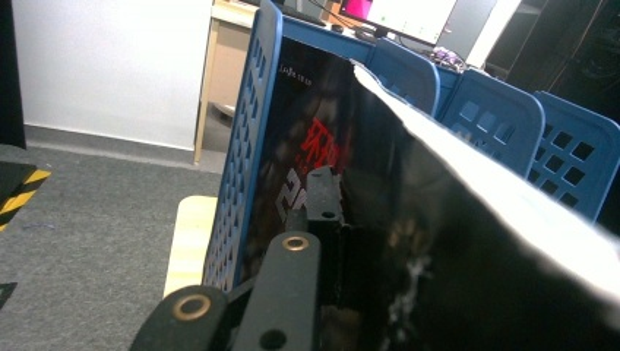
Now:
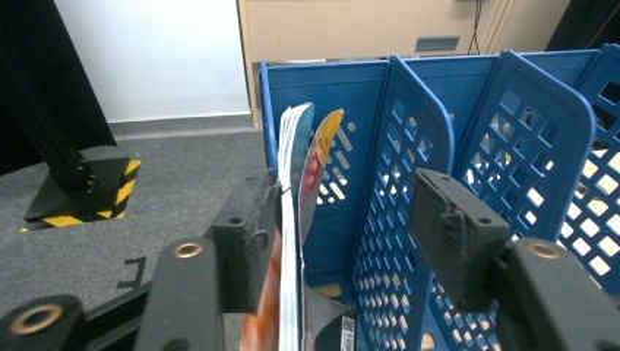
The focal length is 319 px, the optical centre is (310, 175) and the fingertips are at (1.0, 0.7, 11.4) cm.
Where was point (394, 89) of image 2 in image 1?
[377, 68]
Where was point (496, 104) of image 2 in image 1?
[456, 115]
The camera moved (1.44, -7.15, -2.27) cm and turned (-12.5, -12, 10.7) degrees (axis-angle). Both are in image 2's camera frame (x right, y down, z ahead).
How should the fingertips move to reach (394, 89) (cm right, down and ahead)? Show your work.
Match in image 1: (377, 68)
Lens distortion: small
With the camera's turn undone = (377, 68) rotated by (12.5, 12, -10.7) degrees = (430, -48)
Disparity in y = -48 - 89 = -137 px
Pixels from centre = -48 - 175 = -223 px
Depth = (focal length · move down - pixels from centre · move ahead) / disparity = (319 · (-7.15) - (-223) · (-2.27)) / (-137) = (-2280.85 - 506.21) / (-137) = -2787.06 / (-137) = 20.3 cm
Right of the camera = (x - centre x) · depth / focal length = (394 - 310) · 20.3 / 319 = 5.3 cm
Down from the camera = (y - centre y) · depth / focal length = (89 - 175) · 20.3 / 319 = -5.5 cm
From the fingertips = (right, down, depth) - fingertips = (5.3, -5.5, 20.3) - (1.0, 0.7, 11.4) = (4.3, -6.2, 8.9) cm
Would closing now pinch that exact spot? no
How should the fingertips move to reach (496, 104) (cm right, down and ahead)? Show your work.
Match in image 1: (456, 115)
Lens distortion: small
With the camera's turn undone = (456, 115) rotated by (12.5, 12, -10.7) degrees = (539, -15)
Disparity in y = -15 - 104 = -119 px
Pixels from centre = -15 - 175 = -190 px
Depth = (focal length · move down - pixels from centre · move ahead) / disparity = (319 · (-7.15) - (-190) · (-2.27)) / (-119) = (-2280.85 - 431.3) / (-119) = -2712.15 / (-119) = 22.8 cm
Right of the camera = (x - centre x) · depth / focal length = (496 - 310) · 22.8 / 319 = 13.3 cm
Down from the camera = (y - centre y) · depth / focal length = (104 - 175) · 22.8 / 319 = -5.1 cm
From the fingertips = (right, down, depth) - fingertips = (13.3, -5.1, 22.8) - (1.0, 0.7, 11.4) = (12.3, -5.8, 11.4) cm
Would closing now pinch that exact spot? no
